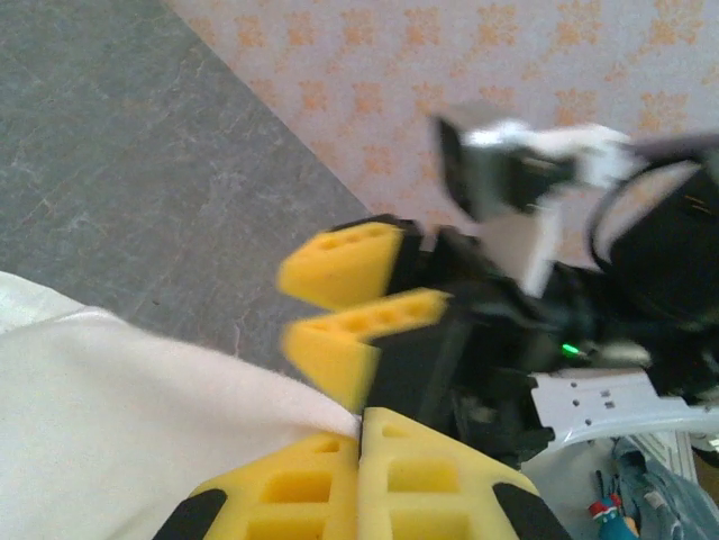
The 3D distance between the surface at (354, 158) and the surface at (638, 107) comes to 388 mm.
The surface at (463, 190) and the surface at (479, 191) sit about 8 mm from each other.
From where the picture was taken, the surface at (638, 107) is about 515 mm away.
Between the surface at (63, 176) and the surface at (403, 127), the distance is 439 mm.
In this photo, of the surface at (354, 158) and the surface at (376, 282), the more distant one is the surface at (354, 158).
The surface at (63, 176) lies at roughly 415 mm from the camera.
